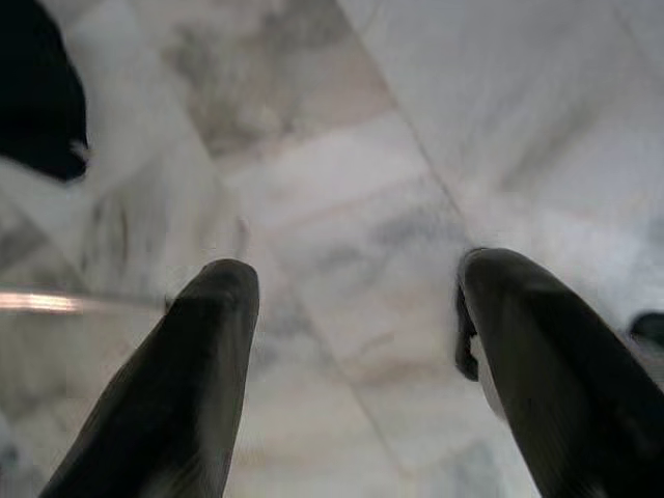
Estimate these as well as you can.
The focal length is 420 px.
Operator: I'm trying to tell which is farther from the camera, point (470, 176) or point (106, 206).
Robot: Point (106, 206).
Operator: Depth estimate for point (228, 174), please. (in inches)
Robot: 28.1 in.
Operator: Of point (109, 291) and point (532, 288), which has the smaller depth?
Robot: Point (532, 288).
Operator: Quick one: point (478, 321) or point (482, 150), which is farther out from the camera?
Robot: Point (482, 150).
